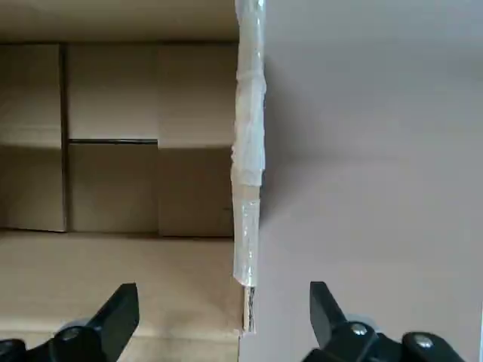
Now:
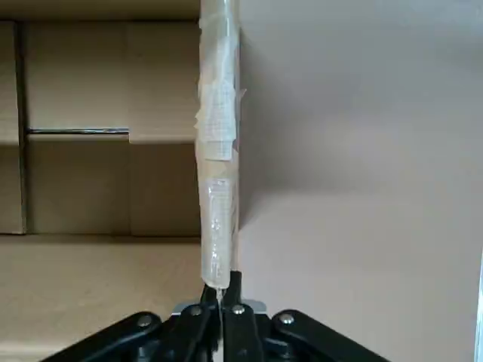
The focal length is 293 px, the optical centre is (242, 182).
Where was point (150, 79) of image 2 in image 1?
[178, 94]
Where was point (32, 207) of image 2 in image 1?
[72, 208]
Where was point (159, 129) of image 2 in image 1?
[185, 138]
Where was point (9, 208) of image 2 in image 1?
[52, 208]
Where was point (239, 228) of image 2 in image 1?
[256, 228]
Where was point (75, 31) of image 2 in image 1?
[111, 51]
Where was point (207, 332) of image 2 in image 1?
on the gripper
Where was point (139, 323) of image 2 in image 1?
on the gripper
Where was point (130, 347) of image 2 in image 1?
on the gripper
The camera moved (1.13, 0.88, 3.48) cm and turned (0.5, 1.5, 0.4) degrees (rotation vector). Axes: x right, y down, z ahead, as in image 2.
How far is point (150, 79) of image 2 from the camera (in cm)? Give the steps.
In image 1: (178, 94)
Lens distortion: small
Corrected for the turn = (178, 94) rotated by (-0.5, -1.5, -0.4) degrees = (169, 97)
Disparity in x = 169 - 150 = 19 px
Pixels from centre = 169 - 242 = -73 px
Depth = (focal length · move right - pixels from centre · move ahead) / disparity = (293 · 1.13 - (-73) · 3.48) / 19 = (331.09 - (-254.04)) / 19 = 585.13 / 19 = 30.8 cm
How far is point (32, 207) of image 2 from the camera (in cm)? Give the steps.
In image 1: (72, 208)
Lens distortion: small
Corrected for the turn = (72, 208) rotated by (-0.5, -1.5, -0.4) degrees = (62, 212)
Disparity in x = 62 - 32 = 30 px
Pixels from centre = 62 - 242 = -180 px
Depth = (focal length · move right - pixels from centre · move ahead) / disparity = (293 · 1.13 - (-180) · 3.48) / 30 = (331.09 - (-626.4)) / 30 = 957.49 / 30 = 31.9 cm
